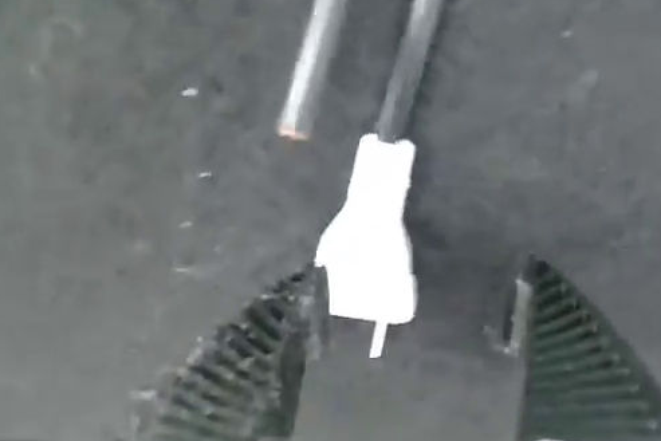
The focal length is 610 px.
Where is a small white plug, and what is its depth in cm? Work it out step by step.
Pixel: (372, 236)
Endpoints: (364, 136), (366, 319)
Span in pixels = √((366 − 364)² + (319 − 136)²) = 183 px
Real span ≈ 3.8 cm
Distance from the camera = focal length × real span / span in pixels = 610 × 3.8 / 183 = 12.7 cm
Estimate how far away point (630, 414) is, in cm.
8.8
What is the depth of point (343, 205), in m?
0.130
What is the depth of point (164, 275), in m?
0.144
